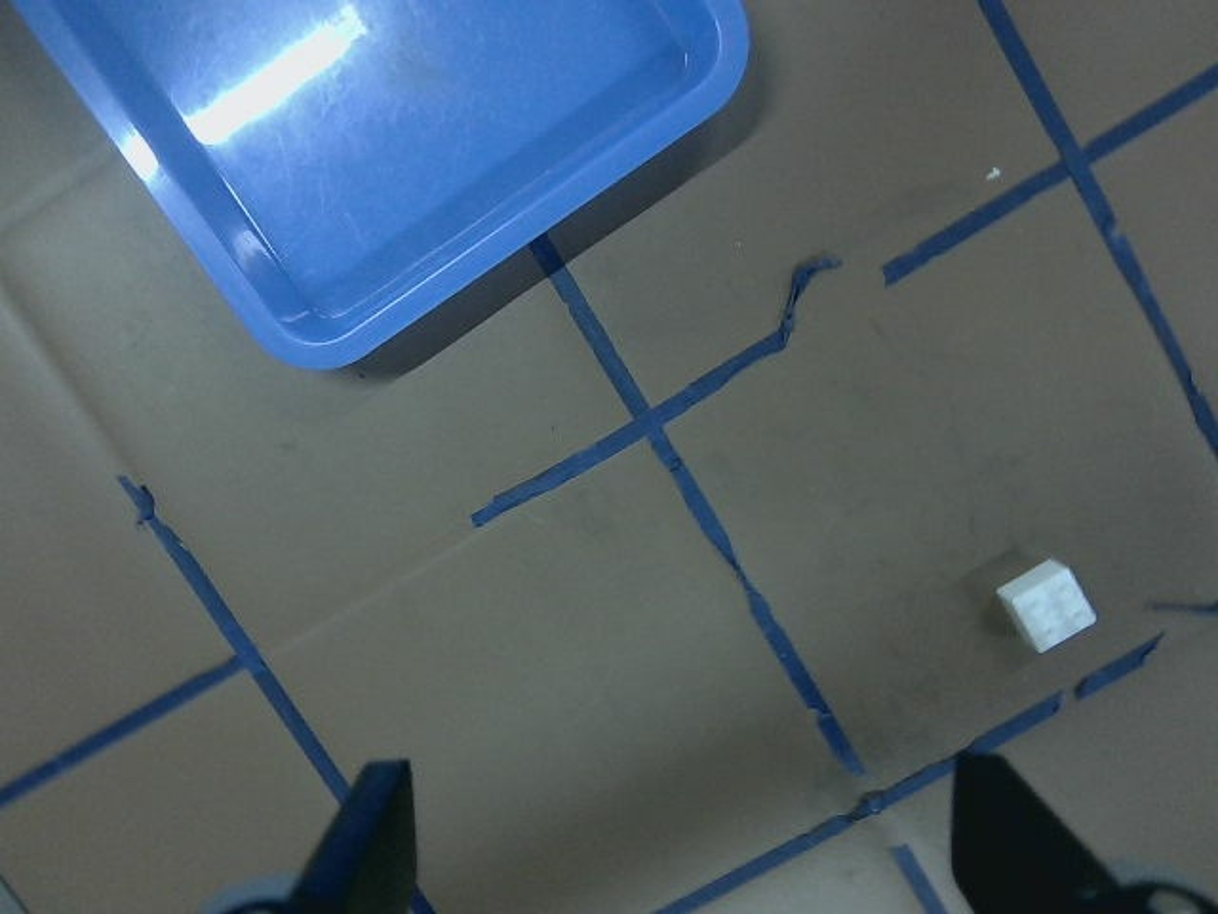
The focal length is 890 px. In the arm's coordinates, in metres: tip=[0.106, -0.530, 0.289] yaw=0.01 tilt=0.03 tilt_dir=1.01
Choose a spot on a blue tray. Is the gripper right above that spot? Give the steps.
Blue tray: pixel (349, 157)
Going straight down, the gripper lands at: (630, 520)
Gap right in the image ≈ -0.132 m
Gap up in the image ≈ 0.180 m
Image right, in the arm's axes = (cos(yaw), sin(yaw)) = (cos(0.01), sin(0.01)) = (1.000, 0.010)
Image up, in the arm's axes = (-sin(yaw), cos(yaw)) = (-0.010, 1.000)
Move = gap right × image right + gap up × image up = -0.132 × (1.000, 0.010) + 0.180 × (-0.010, 1.000) = (-0.134, 0.179) m
Goal = tip + move = (0.106, -0.530) + (-0.134, 0.179) = (-0.028, -0.351) m
Length of the move = √((-0.134)² + 0.179²) = 0.224 m
Lined up (within 0.02 m)? 0.224 ≥ 0.02, so no
